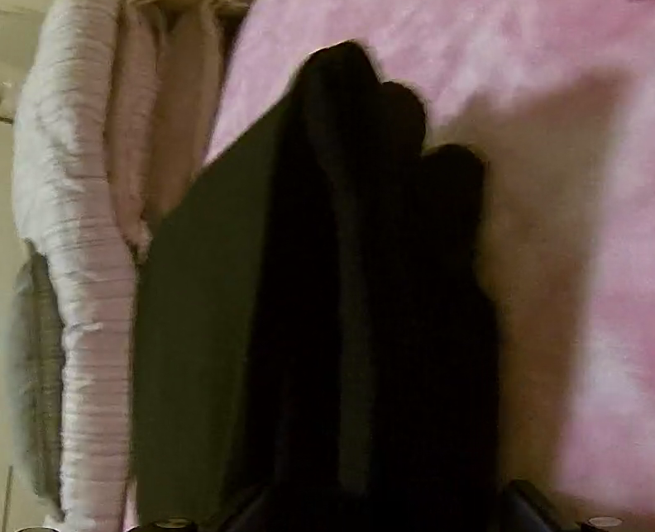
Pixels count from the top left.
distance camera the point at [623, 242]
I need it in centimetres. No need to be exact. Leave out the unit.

14

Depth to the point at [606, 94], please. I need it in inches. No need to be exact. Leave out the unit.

6

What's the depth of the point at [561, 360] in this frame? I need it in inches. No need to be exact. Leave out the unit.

6

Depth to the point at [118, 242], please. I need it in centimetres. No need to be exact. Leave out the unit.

79

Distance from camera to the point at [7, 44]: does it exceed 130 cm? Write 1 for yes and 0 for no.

1

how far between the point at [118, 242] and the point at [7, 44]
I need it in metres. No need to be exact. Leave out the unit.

1.22

